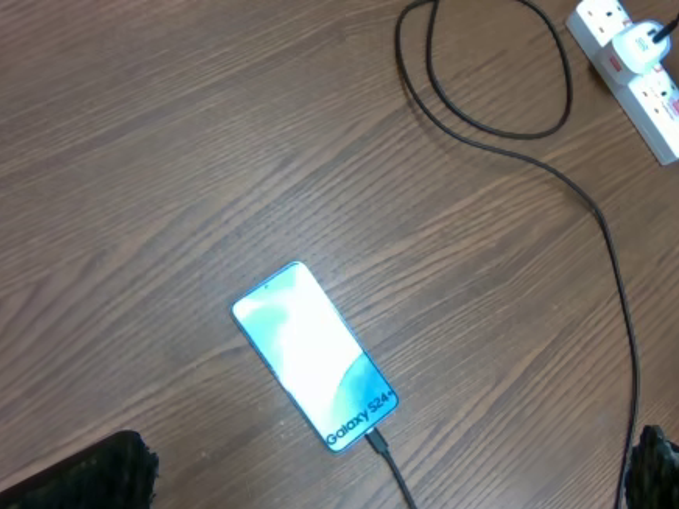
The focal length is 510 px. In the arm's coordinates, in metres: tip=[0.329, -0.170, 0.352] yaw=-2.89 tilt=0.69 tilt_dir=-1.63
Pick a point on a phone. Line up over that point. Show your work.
Phone: at (287, 316)
Spot straight below the gripper: (290, 398)
Error right in the image: about -0.007 m
Error up in the image: about 0.070 m
Image right, in the arm's axes = (cos(yaw), sin(yaw)) = (cos(-2.89), sin(-2.89)) = (-0.969, -0.249)
Image up, in the arm's axes = (-sin(yaw), cos(yaw)) = (0.249, -0.969)
Move = error right * image right + error up * image up = -0.007 * (-0.969, -0.249) + 0.070 * (0.249, -0.969) = (0.024, -0.066) m
New position = tip + move = (0.329, -0.170) + (0.024, -0.066) = (0.353, -0.236) m
Length of the move = sqrt(0.024^2 + (-0.066)^2) = 0.070 m
Lined up before the move (within 0.02 m)? 0.070 >= 0.02, so no
